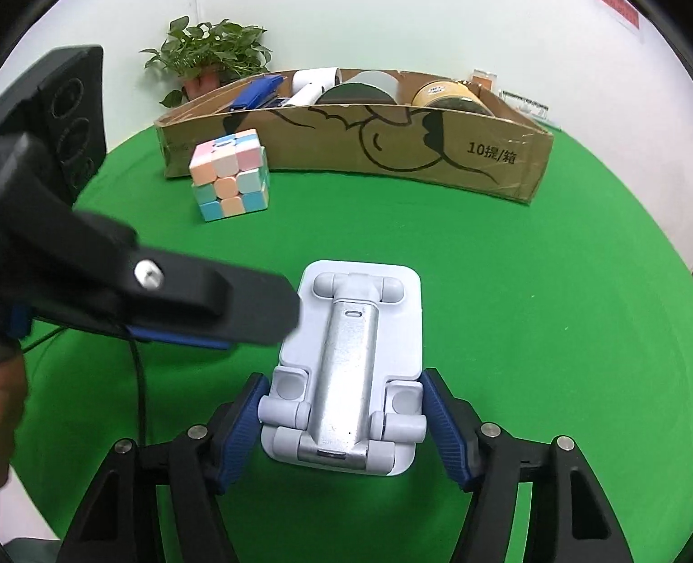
> Can you tell me which is farther away, the green table seen at (523, 305) or the pastel puzzle cube seen at (230, 178)?
A. the green table
B. the pastel puzzle cube
B. the pastel puzzle cube
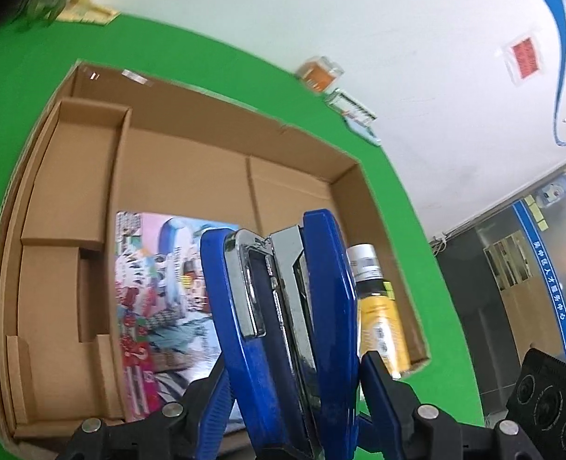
> Can you tell me which is farther away, the blue stapler seen at (293, 329) or the cardboard box seen at (186, 160)?
A. the blue stapler
B. the cardboard box
B. the cardboard box
